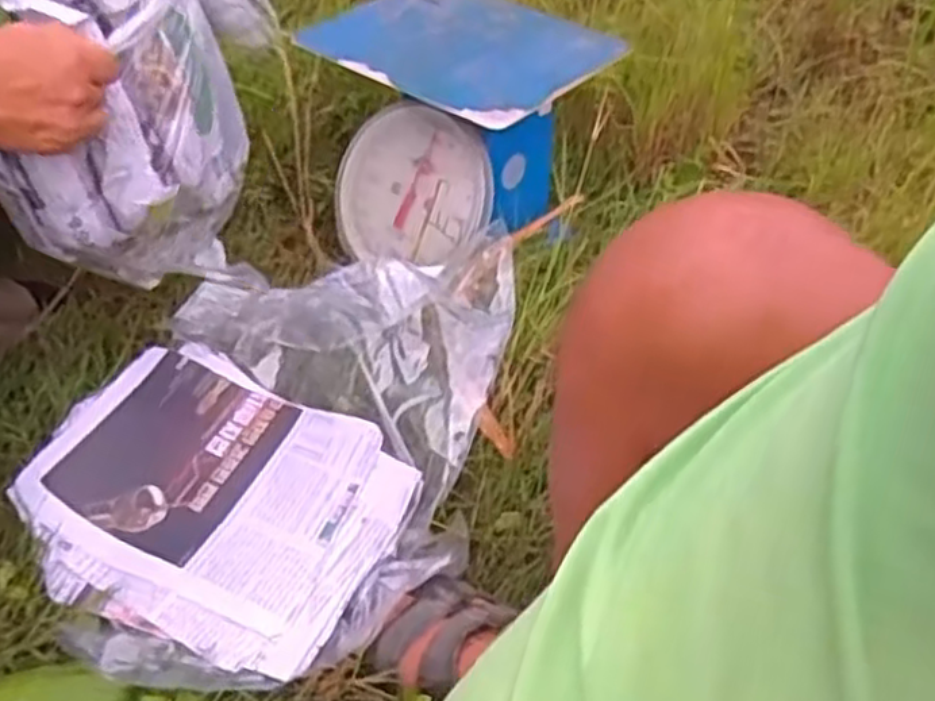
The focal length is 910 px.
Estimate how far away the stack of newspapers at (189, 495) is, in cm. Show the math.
Endpoints: (49, 440), (362, 582)
Real size ≈ 30.5 cm
Size in pixels = √((362 - 49)² + (582 - 440)²) = 344 px
Distance = focal length · real size / size in pixels = 910 · 30.5 / 344 = 80.7 cm
